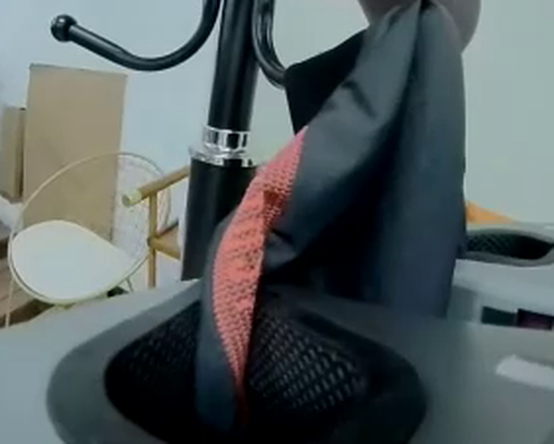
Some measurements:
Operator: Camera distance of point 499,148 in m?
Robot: Approx. 0.834 m.
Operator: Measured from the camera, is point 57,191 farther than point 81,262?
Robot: Yes.
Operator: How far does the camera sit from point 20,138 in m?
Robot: Approx. 1.070 m.
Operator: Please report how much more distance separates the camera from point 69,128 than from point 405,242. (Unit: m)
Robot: Approx. 0.868 m.
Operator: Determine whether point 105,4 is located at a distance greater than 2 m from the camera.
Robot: No.
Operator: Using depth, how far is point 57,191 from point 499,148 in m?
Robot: Approx. 1.665 m.
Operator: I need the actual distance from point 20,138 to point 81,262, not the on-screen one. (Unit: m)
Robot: Approx. 0.858 m.
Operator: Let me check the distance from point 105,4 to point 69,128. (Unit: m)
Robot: Approx. 0.522 m.
